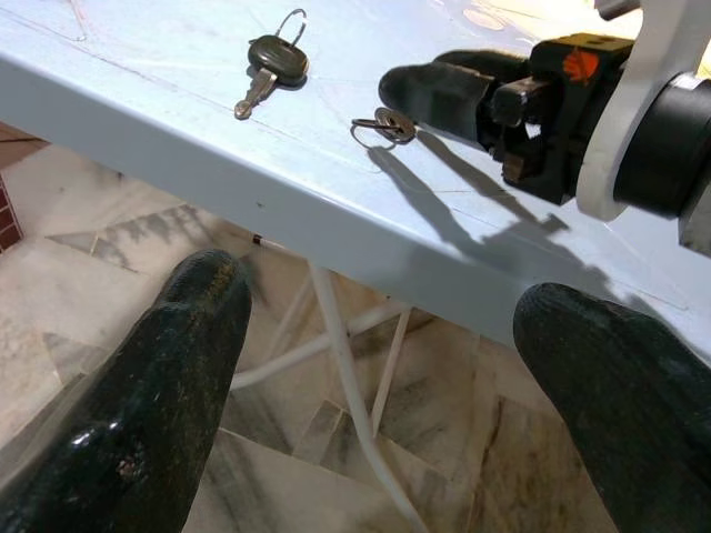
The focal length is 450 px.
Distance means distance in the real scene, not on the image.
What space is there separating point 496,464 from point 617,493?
3.040 feet

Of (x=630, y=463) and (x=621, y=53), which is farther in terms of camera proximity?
(x=621, y=53)

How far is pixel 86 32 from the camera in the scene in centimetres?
23.4

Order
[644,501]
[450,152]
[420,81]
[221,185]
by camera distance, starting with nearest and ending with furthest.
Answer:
[644,501] → [420,81] → [221,185] → [450,152]

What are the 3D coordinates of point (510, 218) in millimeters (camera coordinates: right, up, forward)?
(78, 24, 228)

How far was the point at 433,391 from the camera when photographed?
95.2 centimetres

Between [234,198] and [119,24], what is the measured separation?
0.13 m

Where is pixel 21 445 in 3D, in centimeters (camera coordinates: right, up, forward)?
(-53.9, -29.3, 72.8)

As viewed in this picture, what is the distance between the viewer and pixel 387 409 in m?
0.91

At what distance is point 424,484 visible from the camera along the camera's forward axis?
0.84m

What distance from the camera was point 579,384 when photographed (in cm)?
7.8

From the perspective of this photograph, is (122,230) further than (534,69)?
Yes

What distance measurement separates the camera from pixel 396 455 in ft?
2.83

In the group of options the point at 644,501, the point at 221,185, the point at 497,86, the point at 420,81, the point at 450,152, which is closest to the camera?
the point at 644,501

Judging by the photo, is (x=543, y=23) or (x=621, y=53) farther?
(x=543, y=23)

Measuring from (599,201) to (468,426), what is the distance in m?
0.87

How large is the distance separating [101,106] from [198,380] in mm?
187

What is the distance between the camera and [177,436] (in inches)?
2.51

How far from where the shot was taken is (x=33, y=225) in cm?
95.2

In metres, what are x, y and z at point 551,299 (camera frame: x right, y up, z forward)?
(0.040, -0.007, 0.091)

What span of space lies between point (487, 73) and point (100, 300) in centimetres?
92.5

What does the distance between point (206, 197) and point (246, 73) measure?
0.08 metres

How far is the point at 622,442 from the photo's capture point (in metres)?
0.07
